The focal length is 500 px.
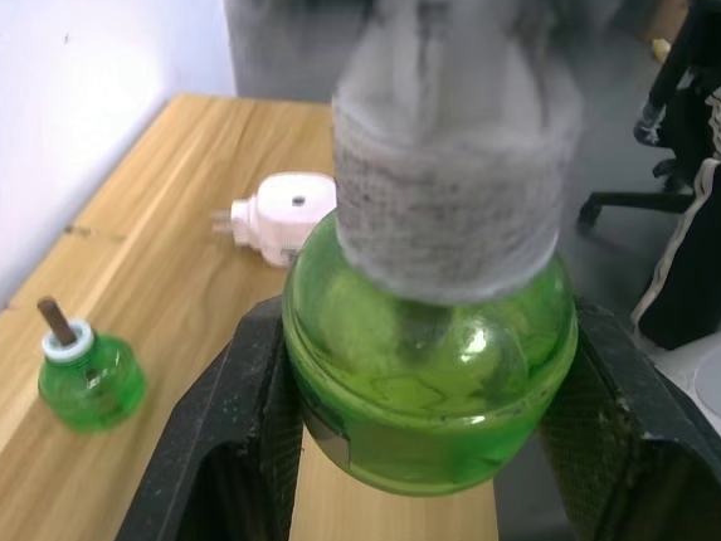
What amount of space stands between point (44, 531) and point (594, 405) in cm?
24.2

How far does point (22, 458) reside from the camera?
0.238 metres

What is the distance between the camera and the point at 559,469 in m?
0.075

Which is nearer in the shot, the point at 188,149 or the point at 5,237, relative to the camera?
the point at 5,237

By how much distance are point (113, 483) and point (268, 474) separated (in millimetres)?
210

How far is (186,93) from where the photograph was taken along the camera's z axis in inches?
20.61

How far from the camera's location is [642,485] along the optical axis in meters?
0.061

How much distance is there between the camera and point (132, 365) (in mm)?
256

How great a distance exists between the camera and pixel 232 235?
357mm

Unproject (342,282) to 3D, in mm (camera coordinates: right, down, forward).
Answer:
(-2, 1, 64)

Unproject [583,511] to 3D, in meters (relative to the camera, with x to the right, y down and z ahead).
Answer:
(0.031, 0.033, 0.068)

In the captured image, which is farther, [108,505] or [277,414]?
[108,505]

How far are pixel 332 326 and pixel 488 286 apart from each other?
20 millimetres

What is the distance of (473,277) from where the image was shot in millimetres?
58

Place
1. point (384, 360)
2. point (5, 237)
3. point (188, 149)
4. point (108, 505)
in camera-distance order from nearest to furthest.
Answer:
point (384, 360)
point (108, 505)
point (5, 237)
point (188, 149)

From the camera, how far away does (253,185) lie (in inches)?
15.87

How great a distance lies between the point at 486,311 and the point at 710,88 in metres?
1.076

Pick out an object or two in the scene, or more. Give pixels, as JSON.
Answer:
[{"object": "office chair", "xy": [675, 117]}]
